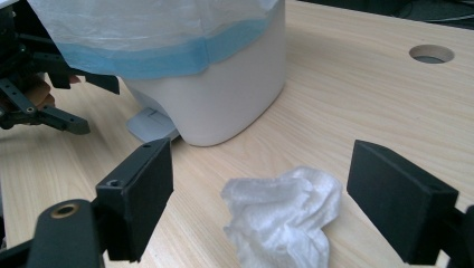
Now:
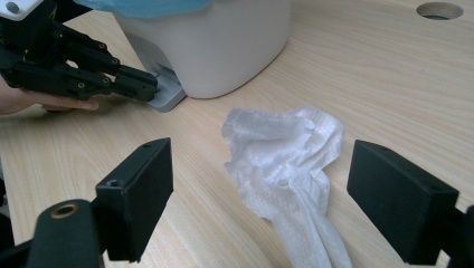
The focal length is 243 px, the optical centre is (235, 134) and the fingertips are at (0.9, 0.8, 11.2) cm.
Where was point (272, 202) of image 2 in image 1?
[271, 264]
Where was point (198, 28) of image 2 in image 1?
[197, 87]
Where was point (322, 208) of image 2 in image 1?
out of view
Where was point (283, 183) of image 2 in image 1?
[282, 247]
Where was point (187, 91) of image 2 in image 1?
[186, 139]
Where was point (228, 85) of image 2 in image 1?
[227, 133]
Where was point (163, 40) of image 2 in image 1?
[164, 97]
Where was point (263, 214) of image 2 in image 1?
out of view
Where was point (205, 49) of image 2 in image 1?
[203, 104]
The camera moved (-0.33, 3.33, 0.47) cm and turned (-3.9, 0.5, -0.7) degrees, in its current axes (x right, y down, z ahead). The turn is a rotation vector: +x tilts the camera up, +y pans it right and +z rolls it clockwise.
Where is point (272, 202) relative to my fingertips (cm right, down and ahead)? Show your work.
Match in image 1: (271, 264)
Lens distortion: small
Corrected for the turn = (271, 264) rotated by (3.9, -0.5, 0.7) degrees = (266, 244)
Shift in y = 244 - 202 = 42 px
Pixels from centre = 244 - 134 = 110 px
Depth = (focal length · move down - pixels from centre · move ahead) / shift = (243 · 3.33 - 110 · 0.47) / 42 = (809.19 - 51.7) / 42 = 757.49 / 42 = 18.0 cm
Right of the camera = (x - centre x) · depth / focal length = (272 - 235) · 18.0 / 243 = 2.7 cm
Down from the camera = (y - centre y) · depth / focal length = (202 - 134) · 18.0 / 243 = 5.0 cm
Offset = (right, down, depth) - fingertips = (2.7, 5.0, 18.0) - (0.9, 0.8, 11.2) = (1.8, 4.2, 6.8) cm
If I closed now, would that point be between the fingertips? no
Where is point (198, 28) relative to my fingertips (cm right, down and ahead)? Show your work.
Match in image 1: (197, 87)
Lens distortion: small
Corrected for the turn = (197, 87) rotated by (3.9, -0.5, 0.7) degrees = (195, 69)
Shift in y = 69 - 28 = 41 px
Pixels from centre = 69 - 134 = -65 px
Depth = (focal length · move down - pixels from centre · move ahead) / shift = (243 · 3.33 - (-65) · 0.47) / 41 = (809.19 - (-30.55)) / 41 = 839.74 / 41 = 20.5 cm
Right of the camera = (x - centre x) · depth / focal length = (198 - 235) · 20.5 / 243 = -3.1 cm
Down from the camera = (y - centre y) · depth / focal length = (28 - 134) · 20.5 / 243 = -8.9 cm
Offset = (right, down, depth) - fingertips = (-3.1, -8.9, 20.5) - (0.9, 0.8, 11.2) = (-4.0, -9.7, 9.3) cm
If I closed now, would that point be between the fingertips? no
